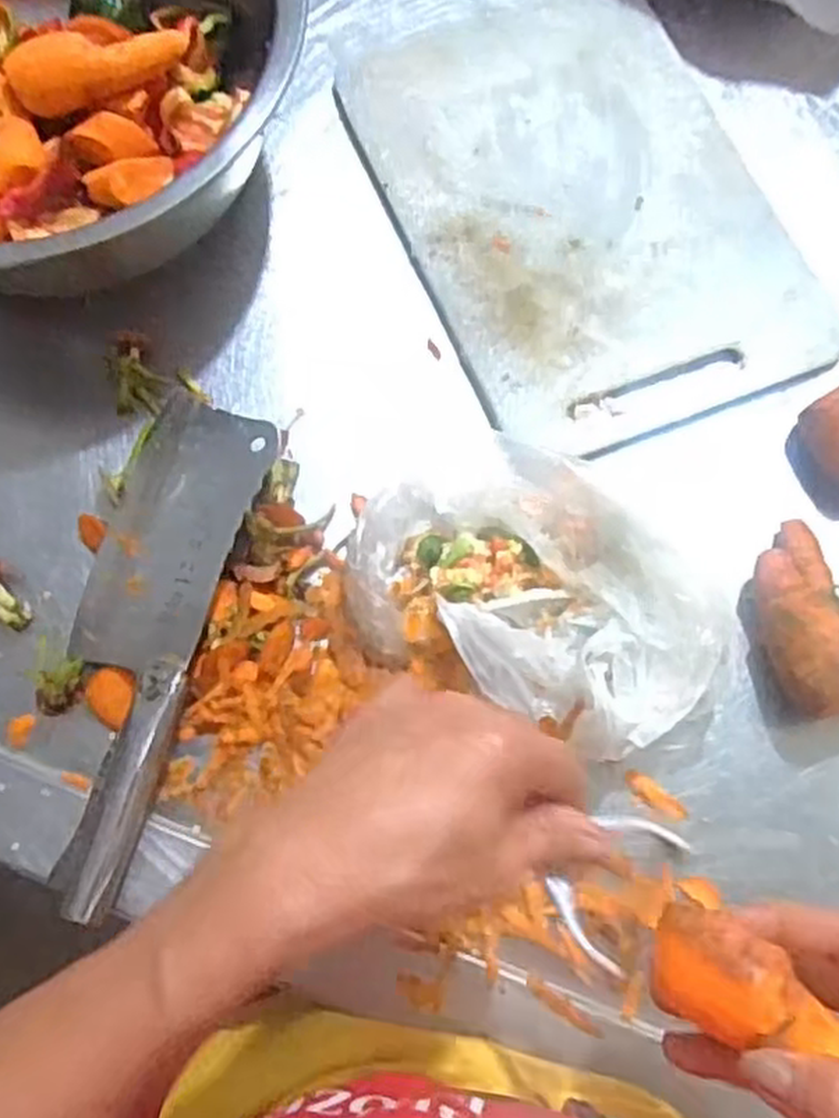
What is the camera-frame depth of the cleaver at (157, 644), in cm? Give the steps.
Opposite edges: (236, 415), (61, 913)
Real size across the line of sight ≈ 30.6 cm
Apparent size = √((236 - 61)² + (913 - 415)²) = 528 px
Focal length ≈ 900 px
Distance from the camera = focal length × real size / apparent size = 900 × 30.6 / 528 = 52.2 cm
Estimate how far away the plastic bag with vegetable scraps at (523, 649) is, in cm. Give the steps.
Opposite edges: (364, 508), (714, 682)
Real size across the line of sight ≈ 22.7 cm
Apparent size = √((714 - 364)² + (682 - 508)²) = 391 px
Distance from the camera = focal length × real size / apparent size = 900 × 22.7 / 391 = 52.3 cm
